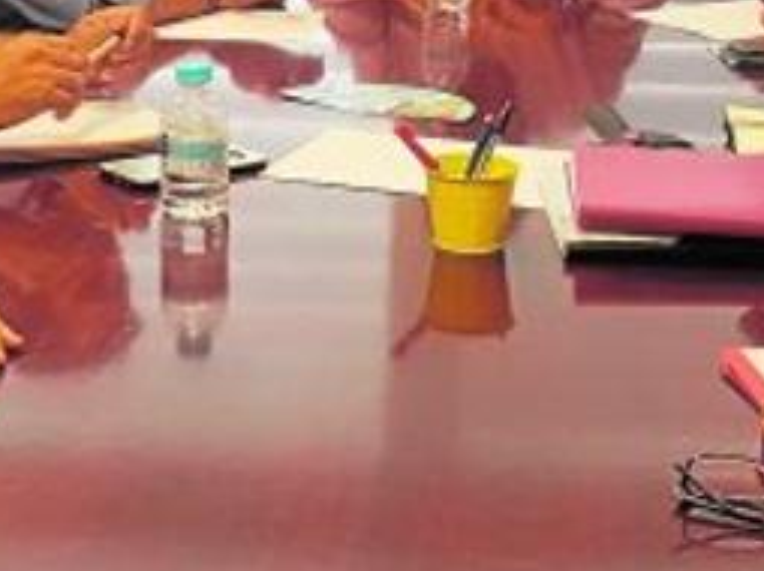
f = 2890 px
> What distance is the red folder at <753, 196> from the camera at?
2.40m
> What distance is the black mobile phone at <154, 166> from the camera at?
2.52m
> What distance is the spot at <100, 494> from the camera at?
1.86m
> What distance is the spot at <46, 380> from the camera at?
2.03m
